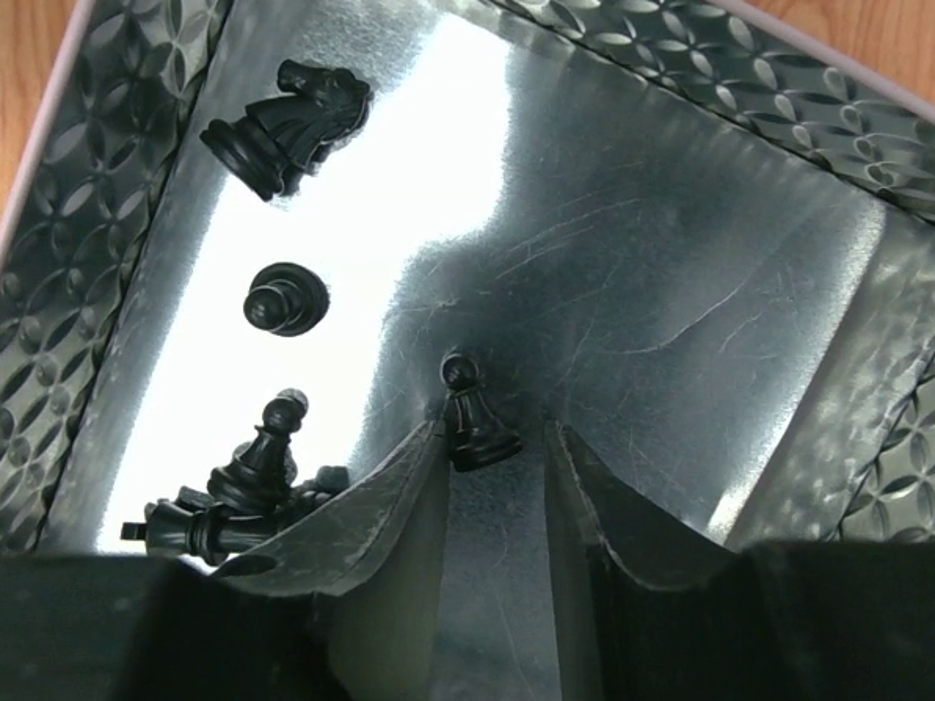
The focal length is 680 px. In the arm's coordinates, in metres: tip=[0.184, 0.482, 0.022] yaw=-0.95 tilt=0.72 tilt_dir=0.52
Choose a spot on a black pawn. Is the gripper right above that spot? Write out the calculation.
Black pawn: at (474, 419)
Spot straight below the gripper: (470, 441)
Gap right in the image: about 0.001 m
Gap up in the image: about 0.005 m
Image right, in the arm's axes = (cos(yaw), sin(yaw)) = (cos(-0.95), sin(-0.95)) = (0.582, -0.813)
Image up, in the arm's axes = (-sin(yaw), cos(yaw)) = (0.813, 0.582)
Move = gap right * image right + gap up * image up = 0.001 * (0.582, -0.813) + 0.005 * (0.813, 0.582) = (0.005, 0.002) m
Goal = tip + move = (0.184, 0.482) + (0.005, 0.002) = (0.189, 0.484) m
Length of the move = sqrt(0.005^2 + 0.002^2) = 0.005 m
Lined up (within 0.02 m)? 0.005 < 0.02, so yes
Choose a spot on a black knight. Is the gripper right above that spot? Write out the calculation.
Black knight: at (294, 121)
Spot straight below the gripper: (470, 441)
Gap right in the image: about -0.033 m
Gap up in the image: about 0.068 m
Image right, in the arm's axes = (cos(yaw), sin(yaw)) = (cos(-0.95), sin(-0.95)) = (0.582, -0.813)
Image up, in the arm's axes = (-sin(yaw), cos(yaw)) = (0.813, 0.582)
Move = gap right * image right + gap up * image up = -0.033 * (0.582, -0.813) + 0.068 * (0.813, 0.582) = (0.036, 0.066) m
Goal = tip + move = (0.184, 0.482) + (0.036, 0.066) = (0.220, 0.548) m
Length of the move = sqrt(0.036^2 + 0.066^2) = 0.075 m
Lined up (within 0.02 m)? 0.075 >= 0.02, so no
